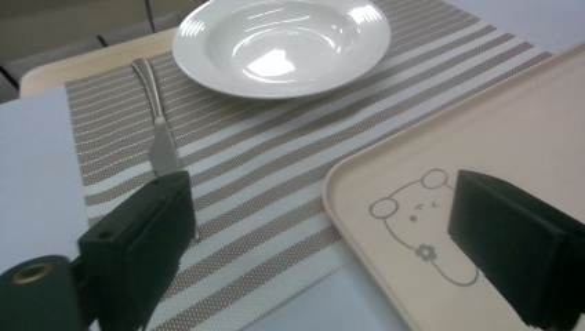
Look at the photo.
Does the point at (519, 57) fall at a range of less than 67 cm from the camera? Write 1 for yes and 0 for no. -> 1
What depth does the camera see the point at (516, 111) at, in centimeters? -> 25.6 cm
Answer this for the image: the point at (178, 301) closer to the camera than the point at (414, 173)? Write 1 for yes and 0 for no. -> 1
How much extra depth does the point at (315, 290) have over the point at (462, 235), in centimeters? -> 9.0 cm
